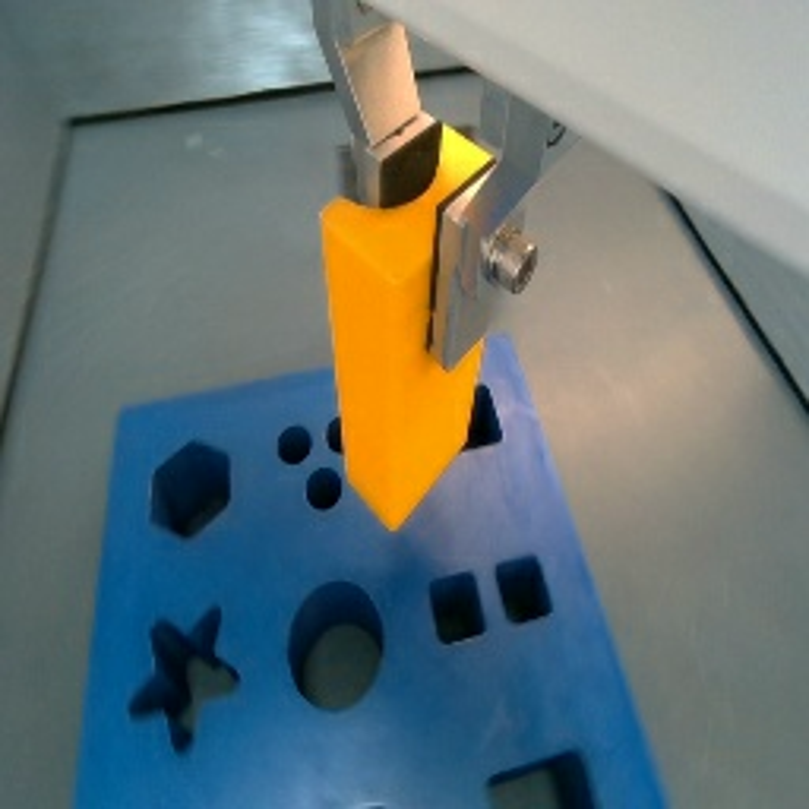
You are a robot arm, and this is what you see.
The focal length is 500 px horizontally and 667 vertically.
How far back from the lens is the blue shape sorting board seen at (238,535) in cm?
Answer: 24.0
